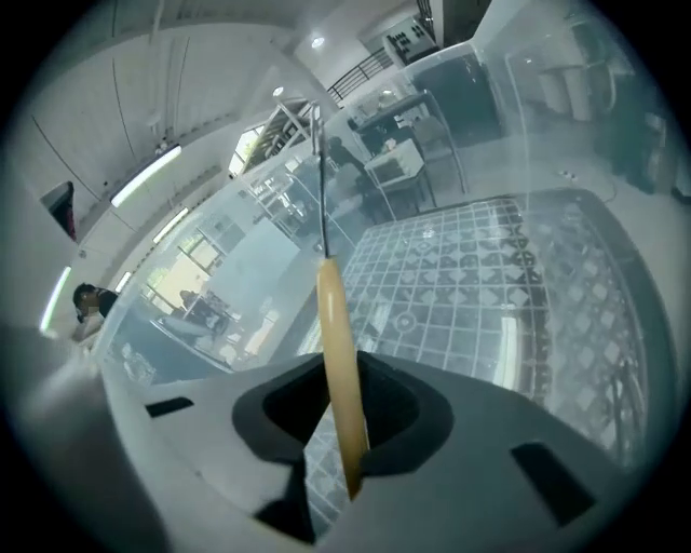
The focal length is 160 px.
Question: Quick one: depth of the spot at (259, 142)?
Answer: 1.8 meters

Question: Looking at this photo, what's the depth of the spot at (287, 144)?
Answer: 1.7 meters

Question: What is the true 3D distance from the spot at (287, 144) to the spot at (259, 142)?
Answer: 0.6 meters

